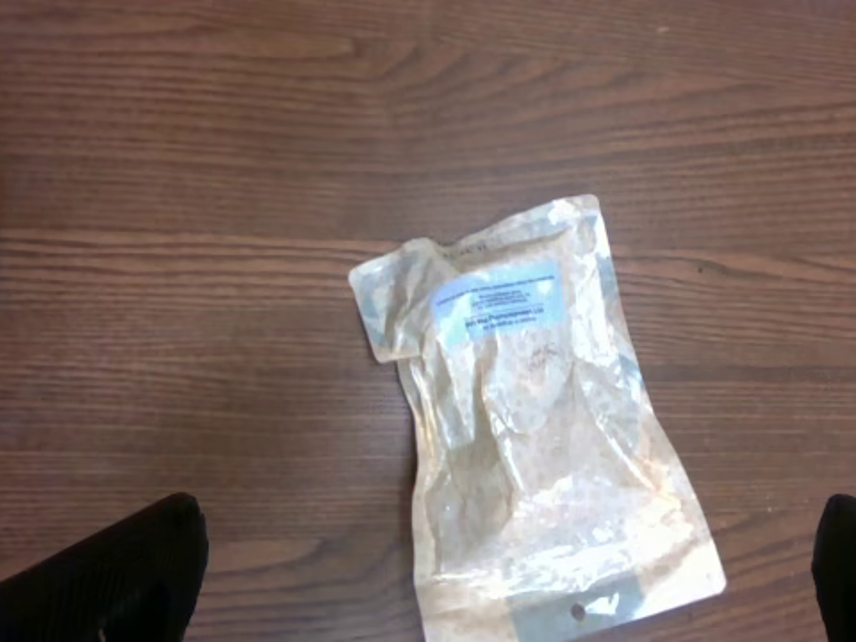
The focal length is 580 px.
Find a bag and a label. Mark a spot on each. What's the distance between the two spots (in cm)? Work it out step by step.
Bag: pixel (566, 550), depth ≈ 29.8 cm
Label: pixel (503, 300), depth ≈ 30.7 cm
Gap in the image plane ≈ 13.3 cm
Depth gap = 30.7 − 29.8 = 0.9 cm
Distance = √(gap in the image plane² + depth gap²) = √(13.3² + 0.9²) = 13.3 cm
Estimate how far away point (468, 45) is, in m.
0.355
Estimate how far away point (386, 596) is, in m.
0.309
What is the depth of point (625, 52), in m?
0.375
